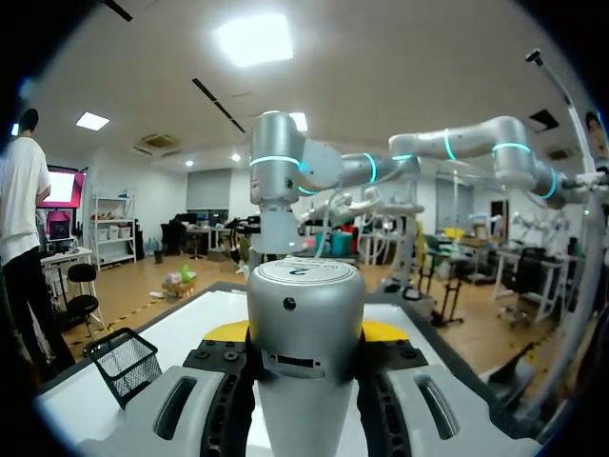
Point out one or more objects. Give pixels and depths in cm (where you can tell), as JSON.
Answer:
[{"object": "basket", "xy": [123, 362]}, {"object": "probe", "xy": [304, 324], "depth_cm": 6.7}]

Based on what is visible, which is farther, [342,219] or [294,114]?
[294,114]

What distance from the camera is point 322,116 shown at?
9.001 feet

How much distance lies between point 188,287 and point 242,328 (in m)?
2.721

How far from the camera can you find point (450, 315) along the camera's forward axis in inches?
66.07

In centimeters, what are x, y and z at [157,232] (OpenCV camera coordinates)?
(-400.6, -8.2, 422.0)

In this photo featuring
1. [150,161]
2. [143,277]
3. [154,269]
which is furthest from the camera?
[150,161]

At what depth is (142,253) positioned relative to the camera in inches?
143.97

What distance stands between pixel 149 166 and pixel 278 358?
573.1cm

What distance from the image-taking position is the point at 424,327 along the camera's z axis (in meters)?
0.395

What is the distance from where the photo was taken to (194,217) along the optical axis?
4.933m

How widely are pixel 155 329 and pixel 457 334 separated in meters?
2.226

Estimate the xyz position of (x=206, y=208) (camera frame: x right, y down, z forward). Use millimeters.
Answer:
(-2793, -759, 4964)

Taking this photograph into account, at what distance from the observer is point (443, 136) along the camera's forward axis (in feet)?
1.514

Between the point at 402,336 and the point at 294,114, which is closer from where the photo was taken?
the point at 402,336

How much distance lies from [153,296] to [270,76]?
3.057 metres

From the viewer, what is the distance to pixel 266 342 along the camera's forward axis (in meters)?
0.071

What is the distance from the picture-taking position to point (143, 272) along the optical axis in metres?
2.748
